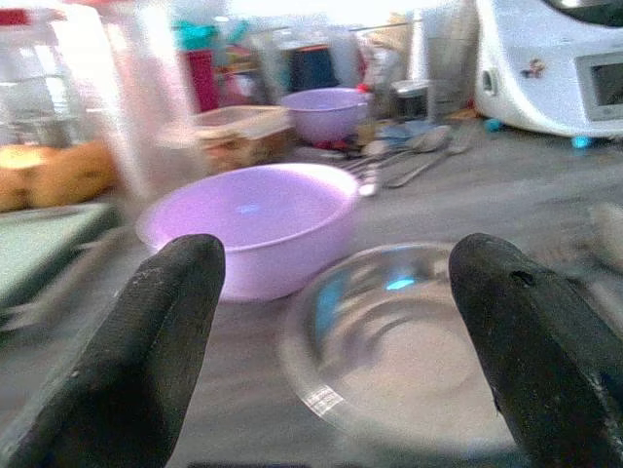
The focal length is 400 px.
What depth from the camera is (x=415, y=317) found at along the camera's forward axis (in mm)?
222

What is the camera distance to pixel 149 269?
0.07 metres

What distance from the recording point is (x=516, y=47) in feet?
1.53

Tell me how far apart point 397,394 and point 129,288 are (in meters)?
0.15

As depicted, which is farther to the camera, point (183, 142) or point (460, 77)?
point (460, 77)

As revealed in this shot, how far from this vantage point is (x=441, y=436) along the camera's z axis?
147 mm

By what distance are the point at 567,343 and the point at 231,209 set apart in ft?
0.92

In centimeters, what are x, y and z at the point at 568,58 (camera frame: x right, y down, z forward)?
(29.0, -20.2, 45.2)

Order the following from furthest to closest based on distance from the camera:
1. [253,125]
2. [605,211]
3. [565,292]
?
[253,125] > [605,211] > [565,292]

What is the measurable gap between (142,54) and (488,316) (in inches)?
14.69

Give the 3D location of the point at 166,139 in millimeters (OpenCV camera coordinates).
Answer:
(-144, -93, 386)

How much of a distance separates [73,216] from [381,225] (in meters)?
0.31

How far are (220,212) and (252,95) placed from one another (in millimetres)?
415

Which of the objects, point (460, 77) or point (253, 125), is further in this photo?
point (460, 77)

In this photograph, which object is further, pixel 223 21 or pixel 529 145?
pixel 223 21

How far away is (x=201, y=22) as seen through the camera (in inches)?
25.86

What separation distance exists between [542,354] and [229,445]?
0.518 ft

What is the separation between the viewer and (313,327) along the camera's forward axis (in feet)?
0.69

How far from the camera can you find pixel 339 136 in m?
0.55

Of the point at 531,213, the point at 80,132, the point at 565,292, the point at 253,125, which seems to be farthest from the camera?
the point at 80,132

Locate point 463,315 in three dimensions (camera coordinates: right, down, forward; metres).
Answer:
(0.036, 0.019, 0.095)

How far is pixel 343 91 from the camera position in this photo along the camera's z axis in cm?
62.5

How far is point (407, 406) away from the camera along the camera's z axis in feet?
0.57
